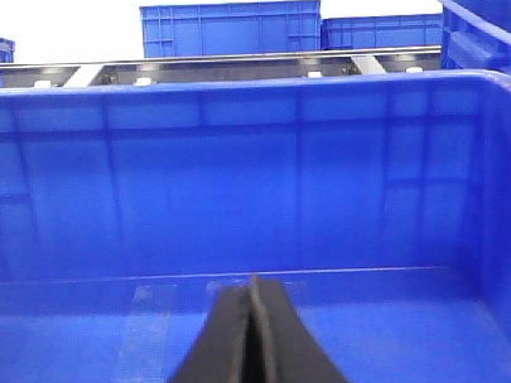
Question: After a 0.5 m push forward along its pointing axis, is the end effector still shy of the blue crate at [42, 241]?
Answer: no

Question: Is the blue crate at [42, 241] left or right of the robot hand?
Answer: left

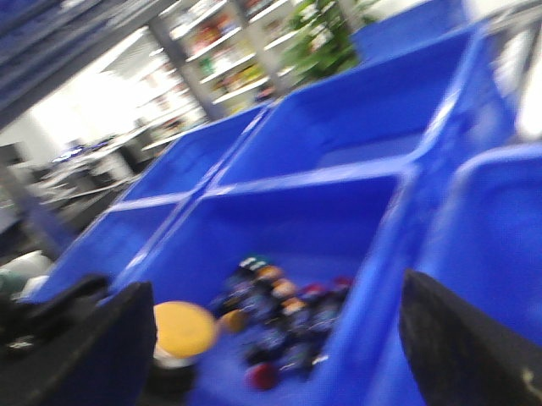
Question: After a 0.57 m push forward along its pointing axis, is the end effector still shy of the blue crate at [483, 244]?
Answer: no

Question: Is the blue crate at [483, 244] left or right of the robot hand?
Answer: right

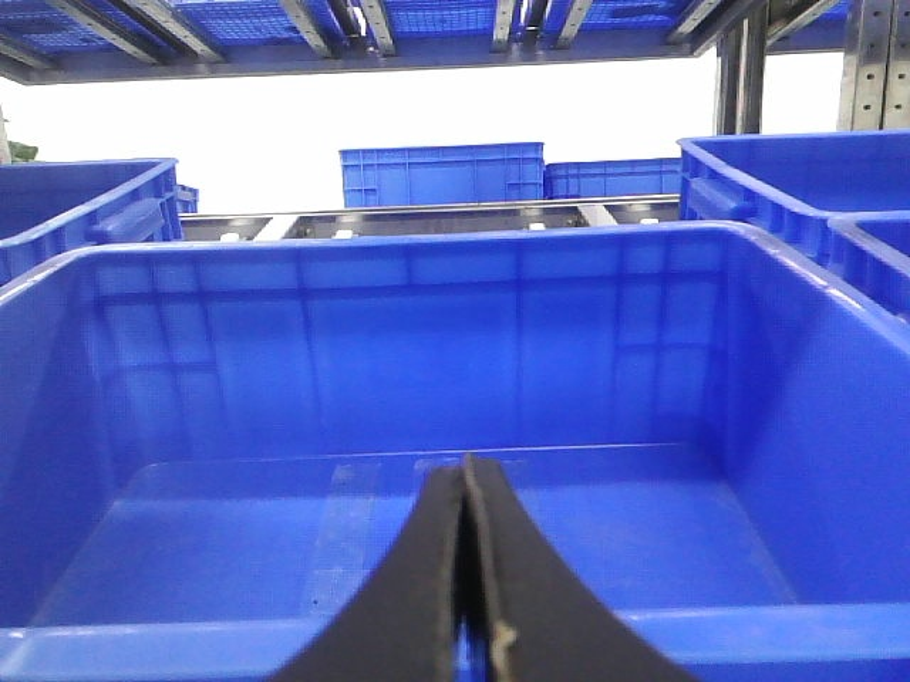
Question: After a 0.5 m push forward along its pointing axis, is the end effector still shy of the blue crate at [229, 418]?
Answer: no

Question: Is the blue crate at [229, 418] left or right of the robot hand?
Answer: left

